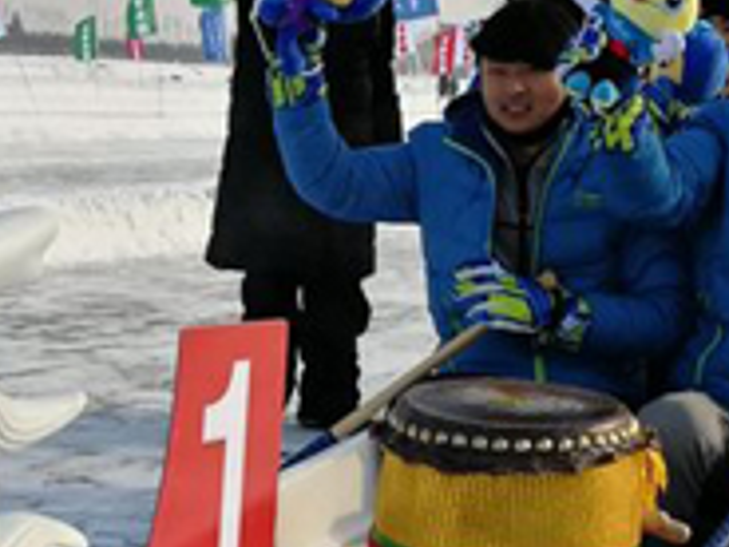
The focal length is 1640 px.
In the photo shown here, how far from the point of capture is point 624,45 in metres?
3.60

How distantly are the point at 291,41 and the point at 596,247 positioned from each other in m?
0.87

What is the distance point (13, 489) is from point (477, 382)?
2545 millimetres

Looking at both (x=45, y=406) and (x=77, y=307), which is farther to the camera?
(x=77, y=307)

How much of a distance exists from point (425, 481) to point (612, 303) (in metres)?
1.07

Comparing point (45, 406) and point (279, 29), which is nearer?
point (45, 406)

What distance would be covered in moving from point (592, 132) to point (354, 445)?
0.87 metres

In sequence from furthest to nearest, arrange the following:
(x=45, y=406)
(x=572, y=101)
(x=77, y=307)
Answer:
1. (x=77, y=307)
2. (x=572, y=101)
3. (x=45, y=406)

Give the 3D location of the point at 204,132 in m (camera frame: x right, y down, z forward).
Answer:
(-3.07, -2.67, 31.27)

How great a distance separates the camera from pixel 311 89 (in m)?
4.01

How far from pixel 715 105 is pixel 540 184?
491 mm

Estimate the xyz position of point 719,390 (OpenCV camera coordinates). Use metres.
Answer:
(0.82, 0.27, 3.87)

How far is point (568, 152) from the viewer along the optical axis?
385cm

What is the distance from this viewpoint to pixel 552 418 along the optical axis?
2938 millimetres

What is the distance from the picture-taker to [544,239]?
391 cm

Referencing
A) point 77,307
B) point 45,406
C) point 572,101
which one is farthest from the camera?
point 77,307

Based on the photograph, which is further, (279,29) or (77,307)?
(77,307)

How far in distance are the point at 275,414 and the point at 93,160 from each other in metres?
20.3

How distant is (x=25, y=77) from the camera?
44.1 meters

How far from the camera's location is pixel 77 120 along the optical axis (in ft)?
101

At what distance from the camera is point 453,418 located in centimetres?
296

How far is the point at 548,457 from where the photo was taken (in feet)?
9.40

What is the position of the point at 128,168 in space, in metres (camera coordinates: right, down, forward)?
(-2.98, -1.32, 20.63)
